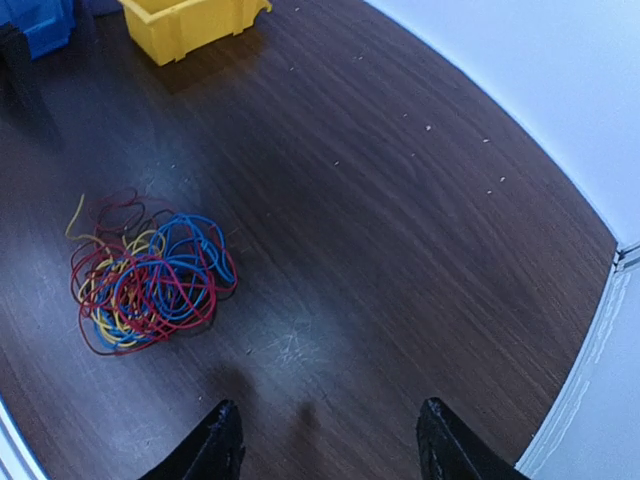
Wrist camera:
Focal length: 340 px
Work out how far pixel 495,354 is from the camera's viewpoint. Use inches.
around 11.5in

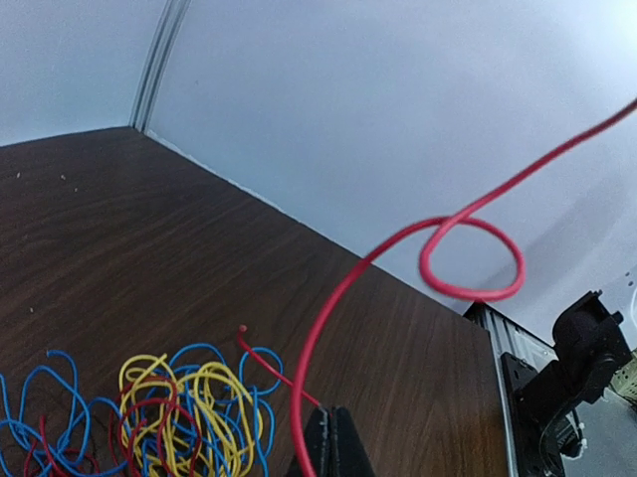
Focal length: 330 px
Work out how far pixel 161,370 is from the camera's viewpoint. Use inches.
around 7.6in

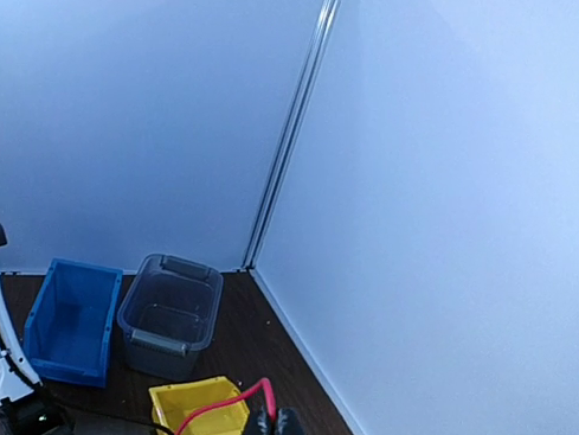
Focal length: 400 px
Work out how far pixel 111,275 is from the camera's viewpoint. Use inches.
around 29.9in

